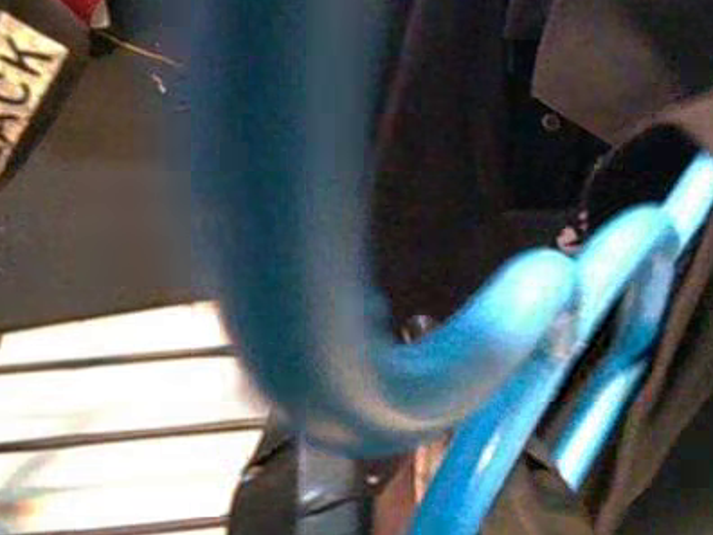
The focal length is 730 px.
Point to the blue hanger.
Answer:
(523, 422)

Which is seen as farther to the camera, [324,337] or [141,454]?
[141,454]

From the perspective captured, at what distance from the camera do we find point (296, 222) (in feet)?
0.23

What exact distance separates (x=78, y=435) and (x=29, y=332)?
201mm

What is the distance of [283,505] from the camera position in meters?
0.07

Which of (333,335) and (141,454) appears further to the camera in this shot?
(141,454)

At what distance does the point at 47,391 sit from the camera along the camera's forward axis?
95.5cm

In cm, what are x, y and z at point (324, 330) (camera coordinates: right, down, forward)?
(-0.3, 0.6, 6.8)

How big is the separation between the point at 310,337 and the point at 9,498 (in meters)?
0.94

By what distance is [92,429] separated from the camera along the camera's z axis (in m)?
0.93

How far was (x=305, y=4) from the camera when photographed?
0.07 m

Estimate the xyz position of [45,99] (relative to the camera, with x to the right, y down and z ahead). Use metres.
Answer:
(-0.228, -0.123, 0.514)

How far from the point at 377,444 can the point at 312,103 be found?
33 millimetres

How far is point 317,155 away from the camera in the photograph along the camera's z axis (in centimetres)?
7.2

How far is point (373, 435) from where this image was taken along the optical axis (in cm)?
6.2

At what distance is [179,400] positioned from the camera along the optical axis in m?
0.96

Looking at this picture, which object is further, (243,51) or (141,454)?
(141,454)
